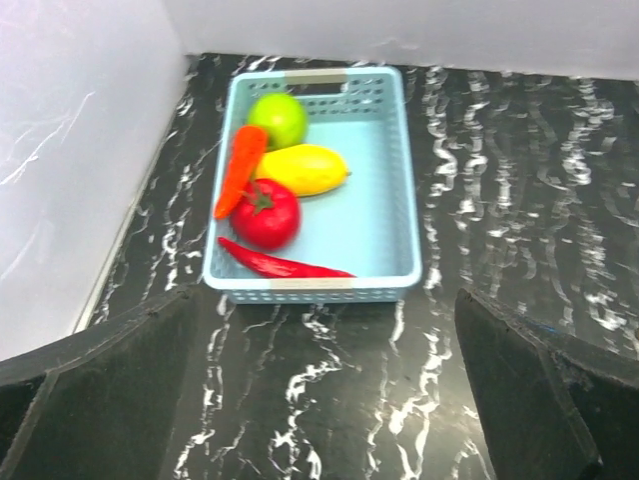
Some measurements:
[request] The point at 387,316 nearer to the lens than the point at 590,348?
[reply] no
[request] The point at 420,110 nearer to the lens than the point at 580,199?
[reply] no
[request] distance from camera to the point at 564,128 (meters)?
[reply] 0.582 metres
[request] Depth reading at the point at 495,137 (meters)?
[reply] 0.582 metres
[request] How far is the point at 387,316 to the point at 564,128 (meters)?
[reply] 0.370 metres
